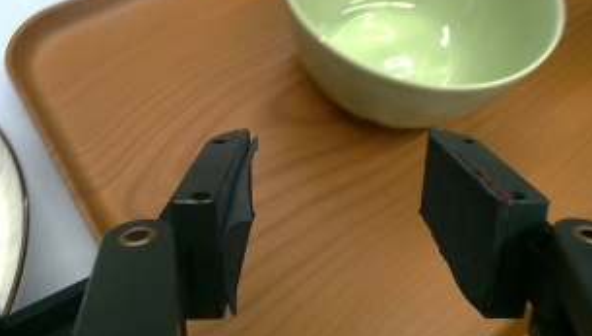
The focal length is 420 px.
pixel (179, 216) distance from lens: 7.4 centimetres
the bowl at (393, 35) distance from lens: 23.5 centimetres
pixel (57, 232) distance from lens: 18.3 centimetres
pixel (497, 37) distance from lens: 20.4 centimetres
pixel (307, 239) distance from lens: 19.0 centimetres
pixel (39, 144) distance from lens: 20.0 centimetres
